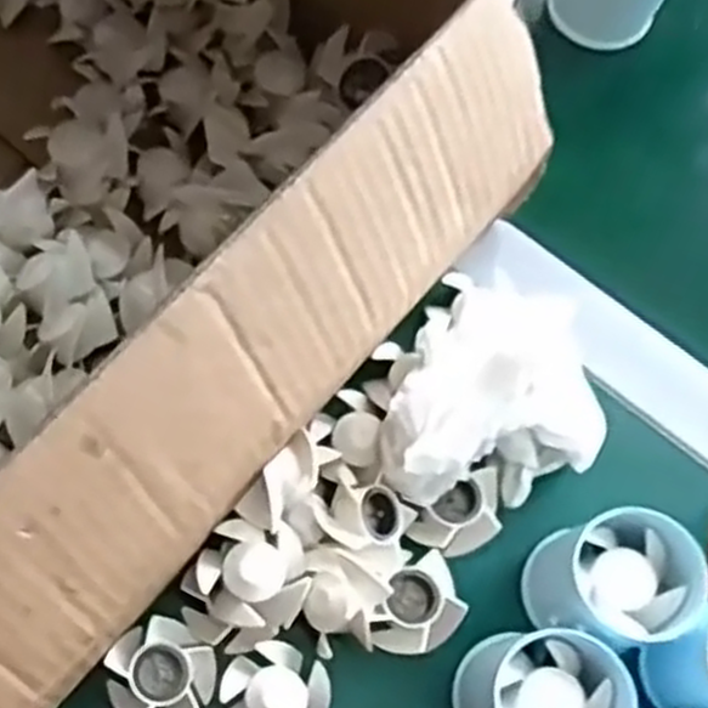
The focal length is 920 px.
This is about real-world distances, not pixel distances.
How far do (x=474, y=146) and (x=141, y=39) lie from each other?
0.173 metres

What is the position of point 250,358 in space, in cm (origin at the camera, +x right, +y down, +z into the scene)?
(-3.8, 0.2, 33.3)

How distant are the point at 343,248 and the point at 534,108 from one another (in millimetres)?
114

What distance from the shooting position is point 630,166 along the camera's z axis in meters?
0.846

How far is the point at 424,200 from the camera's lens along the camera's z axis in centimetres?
37.8

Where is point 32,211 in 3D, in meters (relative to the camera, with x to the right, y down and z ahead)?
(-0.142, -0.063, 0.399)

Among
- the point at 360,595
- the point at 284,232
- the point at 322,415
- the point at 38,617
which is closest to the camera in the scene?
the point at 38,617

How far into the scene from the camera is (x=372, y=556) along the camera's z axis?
0.381 meters

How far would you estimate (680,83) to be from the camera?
81.4cm

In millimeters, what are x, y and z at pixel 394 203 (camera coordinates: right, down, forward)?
(13, -56, 365)

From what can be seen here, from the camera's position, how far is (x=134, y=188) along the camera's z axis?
0.426m

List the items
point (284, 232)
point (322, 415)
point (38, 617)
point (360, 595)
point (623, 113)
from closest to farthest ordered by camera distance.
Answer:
point (38, 617) < point (284, 232) < point (360, 595) < point (322, 415) < point (623, 113)

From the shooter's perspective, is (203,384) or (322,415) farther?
(322,415)

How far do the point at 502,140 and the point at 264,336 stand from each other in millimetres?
137

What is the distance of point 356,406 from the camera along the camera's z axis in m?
0.418

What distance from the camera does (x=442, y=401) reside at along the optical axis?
0.395m

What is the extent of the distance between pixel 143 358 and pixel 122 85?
0.663 ft

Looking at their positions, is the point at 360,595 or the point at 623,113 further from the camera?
the point at 623,113

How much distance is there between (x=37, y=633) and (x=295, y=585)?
0.349ft

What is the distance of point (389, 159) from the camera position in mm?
358

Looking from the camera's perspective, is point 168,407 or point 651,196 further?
point 651,196

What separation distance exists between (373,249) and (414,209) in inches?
1.02

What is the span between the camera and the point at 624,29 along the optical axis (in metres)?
0.542
